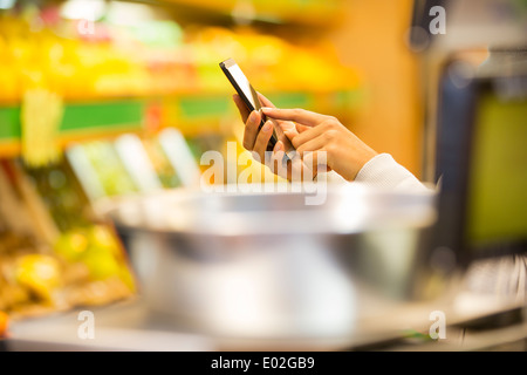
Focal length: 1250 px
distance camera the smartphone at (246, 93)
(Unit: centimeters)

That's 142cm.

